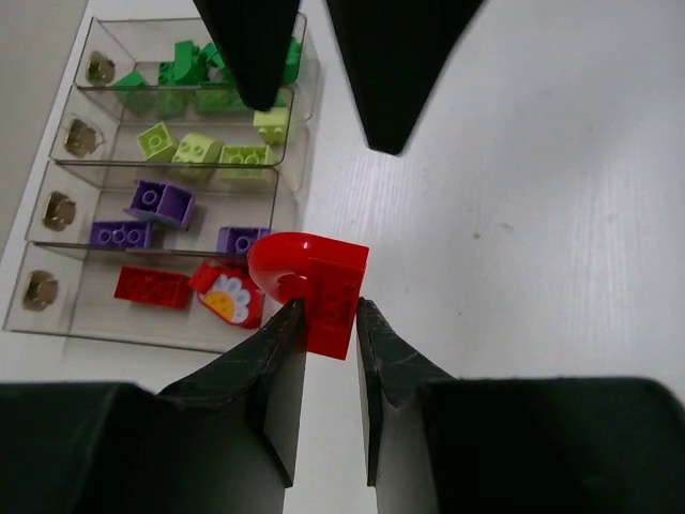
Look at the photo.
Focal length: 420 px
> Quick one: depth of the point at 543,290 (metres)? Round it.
0.35 metres
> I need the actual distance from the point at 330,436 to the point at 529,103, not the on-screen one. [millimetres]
350 millimetres
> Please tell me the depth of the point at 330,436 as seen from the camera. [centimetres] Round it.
35 centimetres
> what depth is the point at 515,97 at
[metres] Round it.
0.39 metres
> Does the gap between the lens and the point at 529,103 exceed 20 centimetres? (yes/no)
Yes
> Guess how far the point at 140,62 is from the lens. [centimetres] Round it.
48 centimetres
